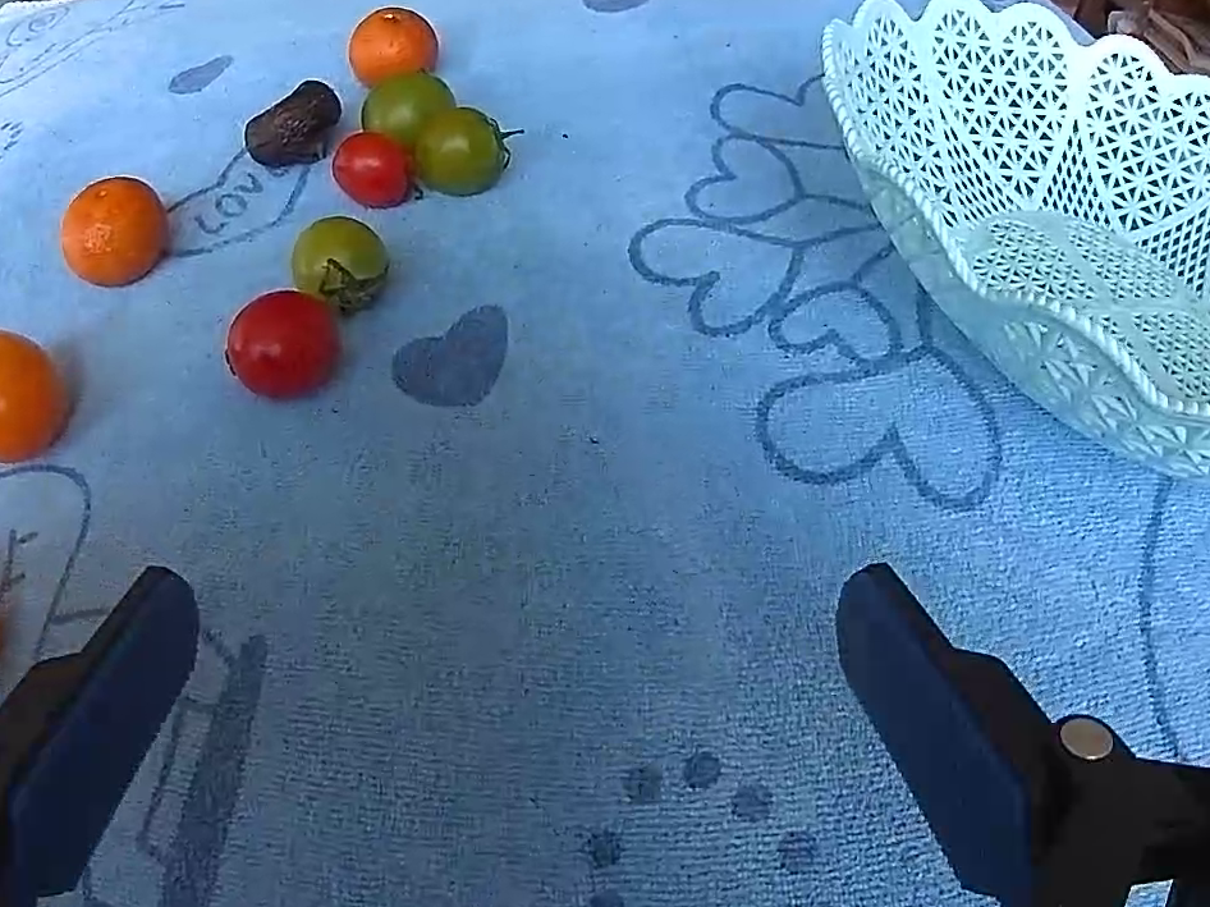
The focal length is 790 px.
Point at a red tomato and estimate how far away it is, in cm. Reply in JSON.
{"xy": [280, 338], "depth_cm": 19.8}
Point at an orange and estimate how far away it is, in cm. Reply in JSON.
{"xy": [4, 389], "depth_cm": 18.6}
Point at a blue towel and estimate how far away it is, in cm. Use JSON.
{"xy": [522, 828], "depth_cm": 12.9}
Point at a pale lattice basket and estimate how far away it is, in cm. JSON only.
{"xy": [1169, 274], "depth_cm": 20.2}
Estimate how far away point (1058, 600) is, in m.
0.135
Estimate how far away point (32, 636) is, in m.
0.162
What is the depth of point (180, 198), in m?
0.290
